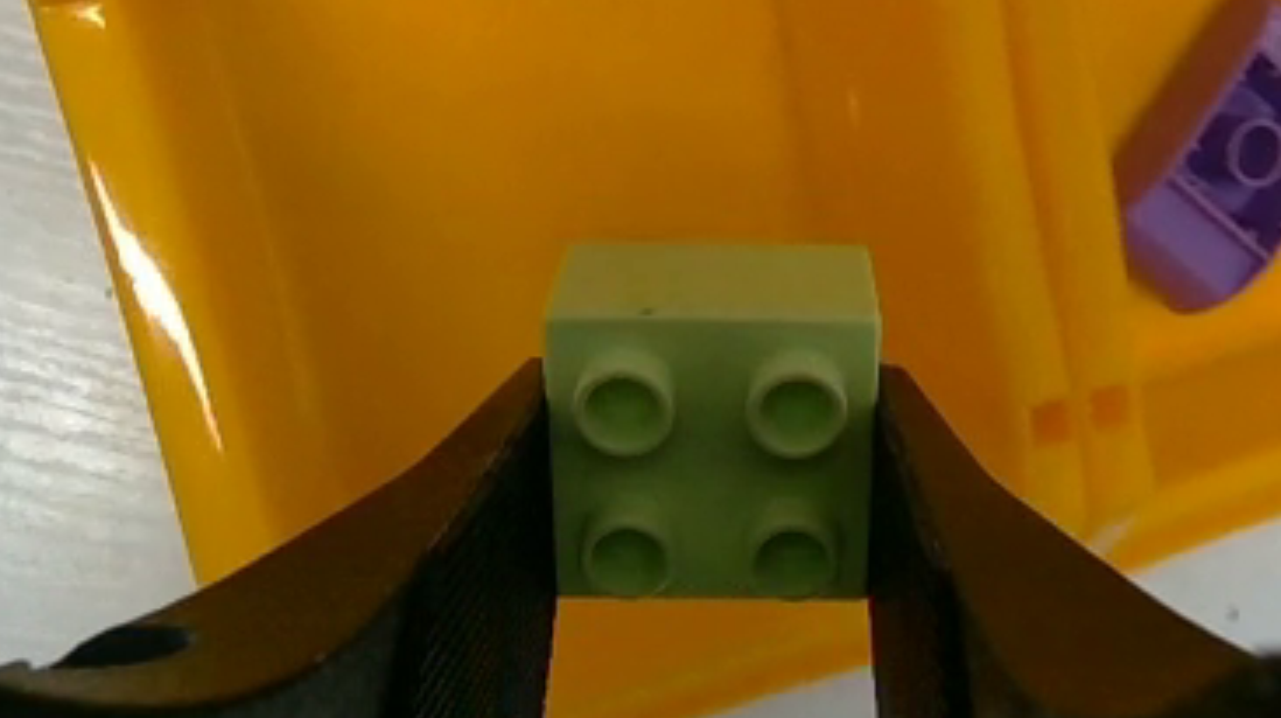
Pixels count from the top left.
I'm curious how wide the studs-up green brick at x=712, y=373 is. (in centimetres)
2.9 centimetres.
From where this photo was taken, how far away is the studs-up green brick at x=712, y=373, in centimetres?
12.4 centimetres.
